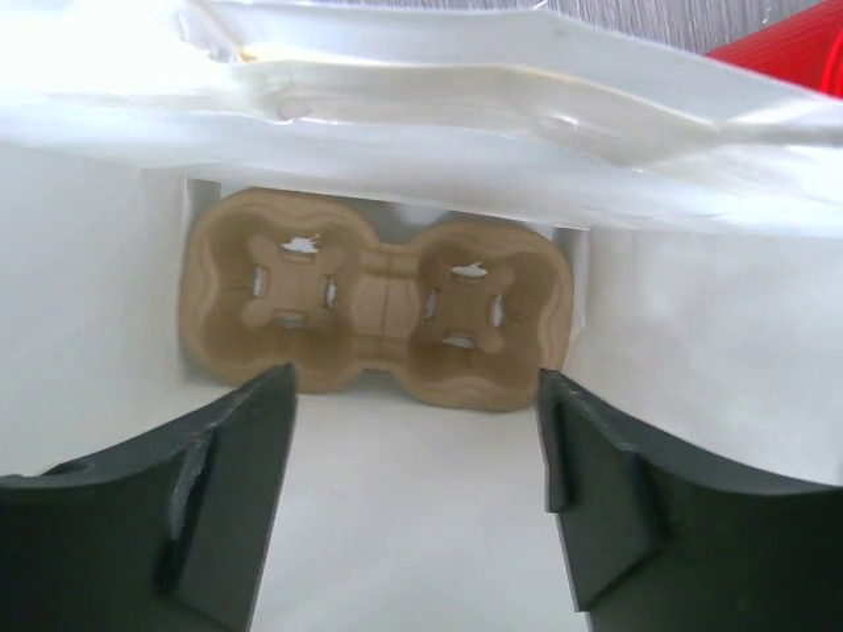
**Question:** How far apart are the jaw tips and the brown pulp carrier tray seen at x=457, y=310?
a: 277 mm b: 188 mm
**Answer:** b: 188 mm

